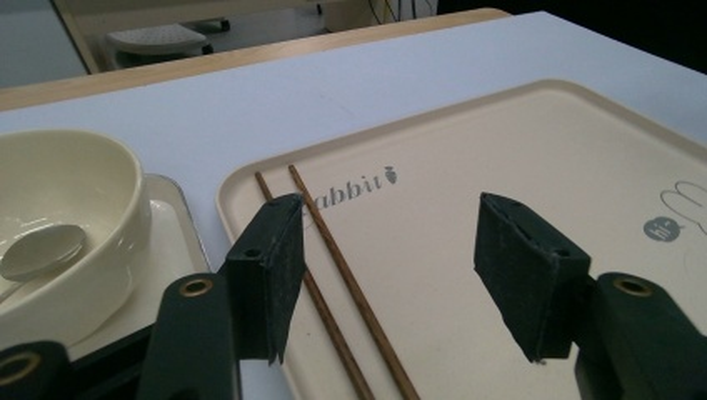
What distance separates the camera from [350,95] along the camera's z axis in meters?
0.364

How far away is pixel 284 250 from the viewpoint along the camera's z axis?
8.0 centimetres

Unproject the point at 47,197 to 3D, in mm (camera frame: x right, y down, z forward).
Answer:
(-173, -1, 203)

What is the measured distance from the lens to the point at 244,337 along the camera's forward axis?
73 millimetres

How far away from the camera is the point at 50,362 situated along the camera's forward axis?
53mm

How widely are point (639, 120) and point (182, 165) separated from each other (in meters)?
0.408

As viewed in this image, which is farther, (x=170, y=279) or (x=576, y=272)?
(x=170, y=279)

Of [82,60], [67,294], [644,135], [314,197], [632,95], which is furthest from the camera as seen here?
[82,60]

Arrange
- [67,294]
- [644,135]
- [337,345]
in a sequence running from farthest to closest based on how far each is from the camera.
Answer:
[644,135]
[337,345]
[67,294]

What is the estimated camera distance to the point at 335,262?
0.711 ft

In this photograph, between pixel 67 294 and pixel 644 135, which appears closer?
pixel 67 294

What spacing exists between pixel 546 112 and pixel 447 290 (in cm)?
24.2

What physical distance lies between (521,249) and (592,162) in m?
0.276

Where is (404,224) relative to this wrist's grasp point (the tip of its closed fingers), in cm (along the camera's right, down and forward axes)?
(2.4, 0.9, 12.9)

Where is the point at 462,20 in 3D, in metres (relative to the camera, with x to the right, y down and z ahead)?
(0.178, -0.295, 0.592)

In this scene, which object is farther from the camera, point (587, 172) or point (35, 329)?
point (587, 172)

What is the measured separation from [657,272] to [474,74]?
0.270 m

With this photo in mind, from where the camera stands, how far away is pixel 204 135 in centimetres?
30.5

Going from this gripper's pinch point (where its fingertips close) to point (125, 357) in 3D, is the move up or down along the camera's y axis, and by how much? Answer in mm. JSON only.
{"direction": "down", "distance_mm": 20}

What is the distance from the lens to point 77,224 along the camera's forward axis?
21.0 centimetres

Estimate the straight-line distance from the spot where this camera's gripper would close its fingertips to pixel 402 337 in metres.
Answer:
0.099

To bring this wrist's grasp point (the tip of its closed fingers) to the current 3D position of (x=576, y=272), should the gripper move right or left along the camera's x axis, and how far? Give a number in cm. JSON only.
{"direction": "right", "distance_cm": 3.4}

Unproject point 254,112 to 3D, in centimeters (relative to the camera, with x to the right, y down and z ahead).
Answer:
(-9.3, -8.1, 33.4)

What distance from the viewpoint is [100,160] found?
0.637 ft

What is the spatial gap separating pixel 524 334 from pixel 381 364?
0.366 feet

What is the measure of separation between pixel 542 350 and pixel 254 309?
0.061m

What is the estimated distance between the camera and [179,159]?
0.928ft
